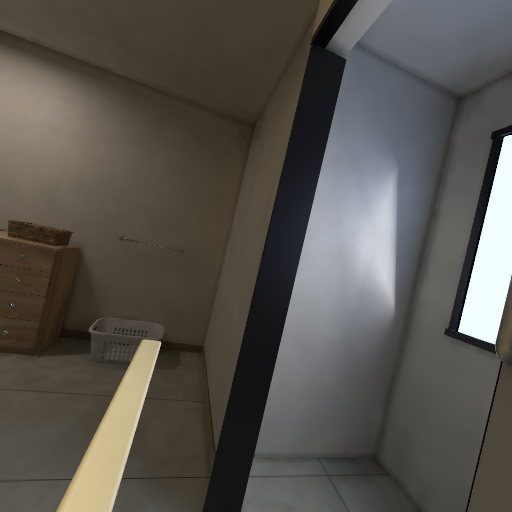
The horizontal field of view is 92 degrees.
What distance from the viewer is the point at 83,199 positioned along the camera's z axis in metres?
2.26

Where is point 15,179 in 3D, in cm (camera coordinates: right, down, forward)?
(-208.7, -66.4, 212.0)

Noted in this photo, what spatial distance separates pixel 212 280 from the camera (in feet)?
8.54

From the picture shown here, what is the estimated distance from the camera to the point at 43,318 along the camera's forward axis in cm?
191.8

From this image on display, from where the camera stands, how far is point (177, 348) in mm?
2546

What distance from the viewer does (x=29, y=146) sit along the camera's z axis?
213.0 cm

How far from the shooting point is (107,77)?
7.364 ft

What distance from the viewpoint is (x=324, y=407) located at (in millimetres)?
1535

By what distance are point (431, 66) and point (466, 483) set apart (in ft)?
7.39

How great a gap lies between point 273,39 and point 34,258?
226.9cm

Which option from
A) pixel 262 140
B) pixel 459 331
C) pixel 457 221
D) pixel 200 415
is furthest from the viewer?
pixel 262 140

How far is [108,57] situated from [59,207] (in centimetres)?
135.6

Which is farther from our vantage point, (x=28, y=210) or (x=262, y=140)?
(x=28, y=210)

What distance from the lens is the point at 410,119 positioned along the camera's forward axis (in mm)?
1562

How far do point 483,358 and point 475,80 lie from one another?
162.0 cm

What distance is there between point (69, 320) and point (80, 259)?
582 mm

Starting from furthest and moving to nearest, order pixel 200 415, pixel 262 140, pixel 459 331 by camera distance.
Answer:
pixel 262 140
pixel 200 415
pixel 459 331

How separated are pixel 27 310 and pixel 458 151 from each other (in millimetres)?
3241

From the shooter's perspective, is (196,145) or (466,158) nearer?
(466,158)

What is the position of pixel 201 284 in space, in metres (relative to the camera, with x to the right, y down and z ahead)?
(-0.575, 0.301, 2.577)

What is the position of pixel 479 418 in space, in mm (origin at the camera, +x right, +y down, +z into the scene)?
(1083, 787, 1183)

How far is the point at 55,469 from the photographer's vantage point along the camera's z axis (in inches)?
43.78

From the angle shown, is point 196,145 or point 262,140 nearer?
point 262,140
